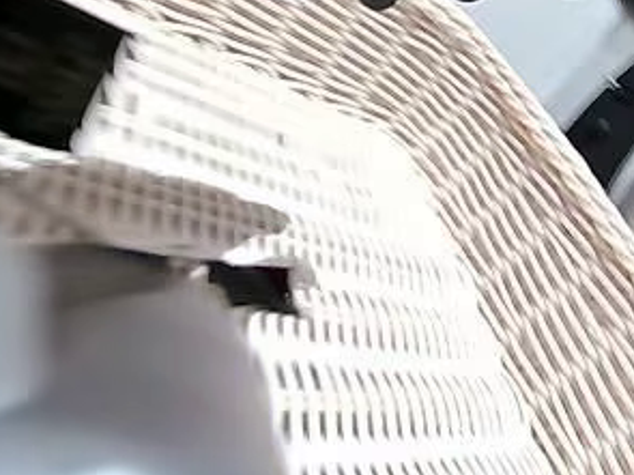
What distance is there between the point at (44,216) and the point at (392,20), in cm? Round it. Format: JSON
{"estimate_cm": 20}
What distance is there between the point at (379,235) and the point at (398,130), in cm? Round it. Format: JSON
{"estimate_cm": 8}
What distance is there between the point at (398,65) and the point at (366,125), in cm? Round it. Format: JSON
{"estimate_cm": 3}
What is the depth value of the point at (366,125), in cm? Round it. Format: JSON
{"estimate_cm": 33}
